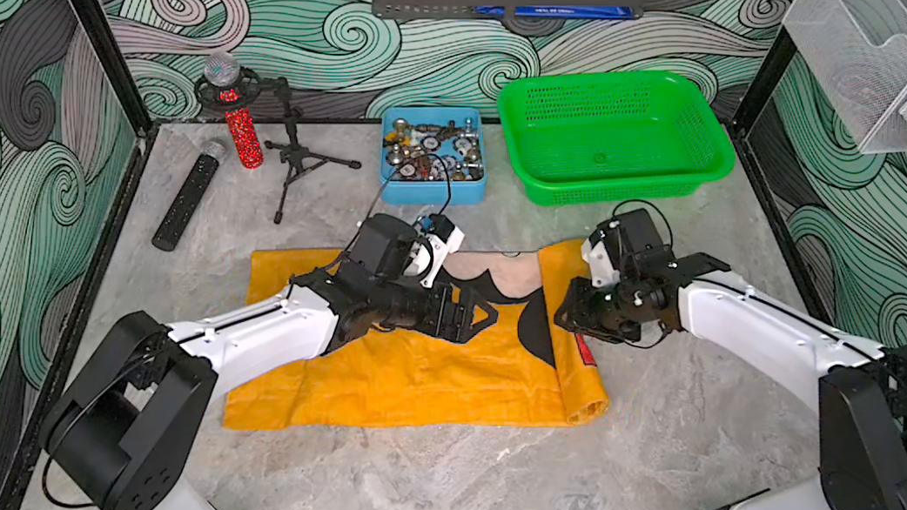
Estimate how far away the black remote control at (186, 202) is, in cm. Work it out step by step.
Real size ≈ 18.9 cm
Edges: (161, 250), (211, 155)
Size in pixels = √((211 − 161)² + (250 − 155)²) = 107 px
Focal length ≈ 630 px
Depth = focal length × real size ÷ size in pixels = 630 × 18.9 ÷ 107 = 111.3 cm
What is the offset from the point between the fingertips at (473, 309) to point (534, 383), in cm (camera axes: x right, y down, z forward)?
9.0, 11.3, 4.1
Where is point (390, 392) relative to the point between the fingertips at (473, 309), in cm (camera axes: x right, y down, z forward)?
-11.4, 12.3, 3.2
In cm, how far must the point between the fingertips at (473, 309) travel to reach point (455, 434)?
17.2
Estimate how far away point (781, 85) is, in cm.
116.2
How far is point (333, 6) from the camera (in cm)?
108.8
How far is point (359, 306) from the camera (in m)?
0.661
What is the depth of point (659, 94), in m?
1.198
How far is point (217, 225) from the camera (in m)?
1.084
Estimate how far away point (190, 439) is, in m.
0.472
